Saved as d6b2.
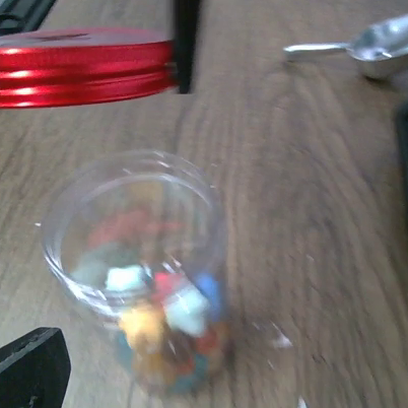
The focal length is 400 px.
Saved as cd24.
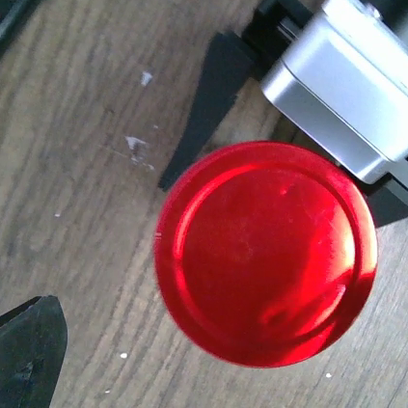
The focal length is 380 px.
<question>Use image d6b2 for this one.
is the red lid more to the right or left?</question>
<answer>Left</answer>
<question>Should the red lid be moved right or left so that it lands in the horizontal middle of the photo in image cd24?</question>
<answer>Left</answer>
